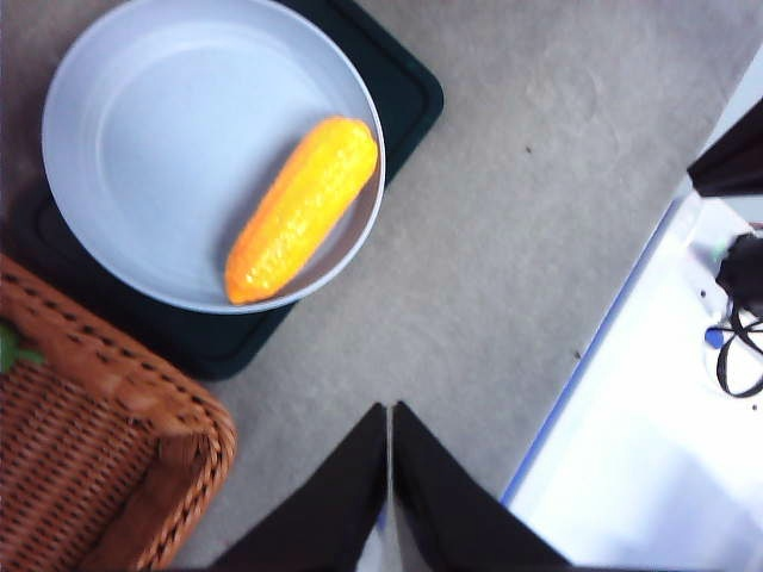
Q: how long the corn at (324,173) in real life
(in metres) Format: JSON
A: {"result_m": 0.140}
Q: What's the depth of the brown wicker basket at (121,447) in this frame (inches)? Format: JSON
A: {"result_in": 12.5}
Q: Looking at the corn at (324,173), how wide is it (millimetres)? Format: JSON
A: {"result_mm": 45}
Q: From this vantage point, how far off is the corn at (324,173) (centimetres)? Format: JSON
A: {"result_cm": 33.1}
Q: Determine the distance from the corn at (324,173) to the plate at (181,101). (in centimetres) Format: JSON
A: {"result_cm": 11.3}
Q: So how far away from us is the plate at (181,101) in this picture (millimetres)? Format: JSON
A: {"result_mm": 358}
